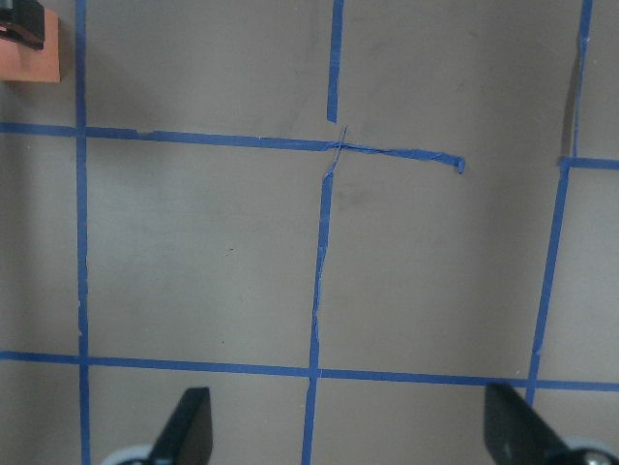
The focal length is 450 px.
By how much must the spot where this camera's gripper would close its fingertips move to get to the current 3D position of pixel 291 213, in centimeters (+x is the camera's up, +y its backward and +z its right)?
(7.9, -29.3, -3.2)

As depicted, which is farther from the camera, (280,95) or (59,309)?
(59,309)

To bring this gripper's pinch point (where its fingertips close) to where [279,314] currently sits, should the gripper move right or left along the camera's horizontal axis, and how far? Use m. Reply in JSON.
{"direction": "left", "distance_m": 0.045}

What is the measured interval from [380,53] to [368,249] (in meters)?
0.191

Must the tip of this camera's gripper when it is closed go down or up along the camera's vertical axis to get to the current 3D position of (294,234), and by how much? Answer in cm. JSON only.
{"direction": "up", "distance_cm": 5.7}

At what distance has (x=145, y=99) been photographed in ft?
1.424

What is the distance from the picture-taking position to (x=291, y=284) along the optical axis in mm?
465

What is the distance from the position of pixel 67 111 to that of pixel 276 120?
0.203 meters

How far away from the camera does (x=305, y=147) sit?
443 mm

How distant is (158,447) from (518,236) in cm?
43.3

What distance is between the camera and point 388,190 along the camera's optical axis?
0.451 meters

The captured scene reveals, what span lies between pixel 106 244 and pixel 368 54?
0.320m

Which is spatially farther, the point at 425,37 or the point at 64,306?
the point at 64,306

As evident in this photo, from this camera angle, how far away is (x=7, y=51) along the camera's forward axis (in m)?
0.367

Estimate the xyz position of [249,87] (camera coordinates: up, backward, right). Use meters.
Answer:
(0.141, -0.434, -0.060)

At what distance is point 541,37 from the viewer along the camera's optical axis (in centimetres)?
42.9

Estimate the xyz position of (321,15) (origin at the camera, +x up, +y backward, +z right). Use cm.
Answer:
(20.7, -42.4, 1.0)

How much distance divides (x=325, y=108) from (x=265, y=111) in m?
0.059

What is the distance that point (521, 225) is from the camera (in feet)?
1.503

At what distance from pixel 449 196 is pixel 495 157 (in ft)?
0.194

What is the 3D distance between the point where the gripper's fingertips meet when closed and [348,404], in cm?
35.2

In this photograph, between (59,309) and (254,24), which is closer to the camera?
(254,24)

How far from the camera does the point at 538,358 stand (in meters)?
0.482

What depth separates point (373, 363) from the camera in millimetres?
481

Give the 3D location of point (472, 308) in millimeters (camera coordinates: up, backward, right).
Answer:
(-78, -472, 170)
